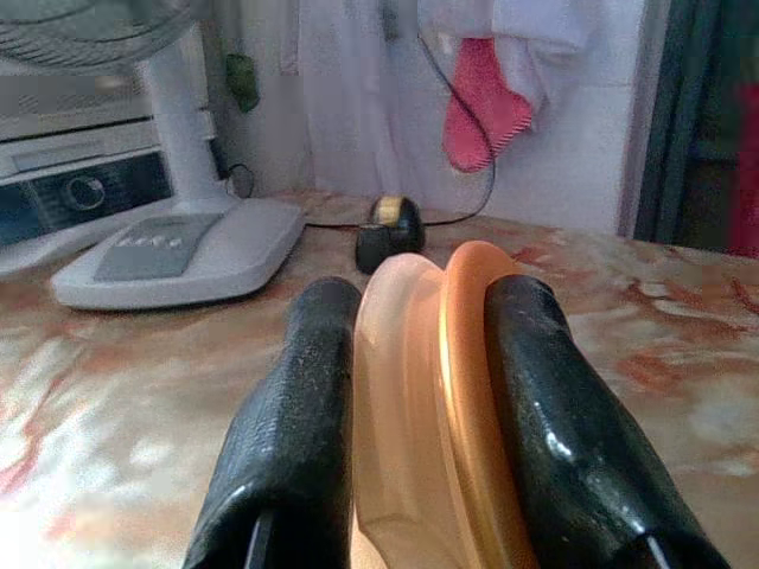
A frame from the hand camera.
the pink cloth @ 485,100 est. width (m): 0.112
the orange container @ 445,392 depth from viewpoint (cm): 7.4
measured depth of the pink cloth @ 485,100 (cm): 61.9
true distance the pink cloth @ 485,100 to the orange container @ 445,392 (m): 0.615
